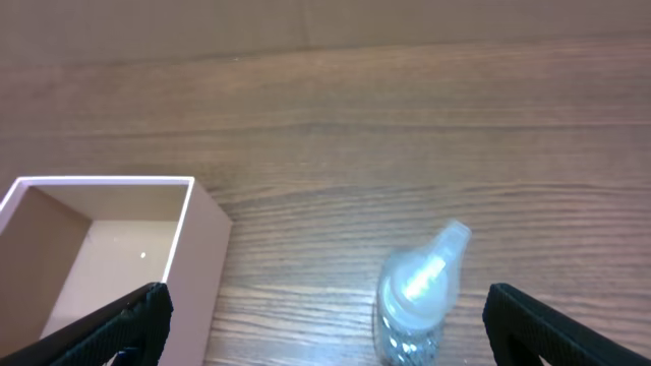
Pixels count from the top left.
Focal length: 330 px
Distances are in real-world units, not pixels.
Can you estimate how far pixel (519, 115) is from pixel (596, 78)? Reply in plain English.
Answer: They're about 12.5 cm apart.
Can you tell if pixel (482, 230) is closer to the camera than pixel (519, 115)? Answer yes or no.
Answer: yes
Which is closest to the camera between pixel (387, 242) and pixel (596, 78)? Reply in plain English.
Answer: Looks like pixel (387, 242).
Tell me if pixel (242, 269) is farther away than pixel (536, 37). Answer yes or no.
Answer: no
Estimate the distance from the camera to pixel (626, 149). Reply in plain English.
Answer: 37.8 cm from the camera.
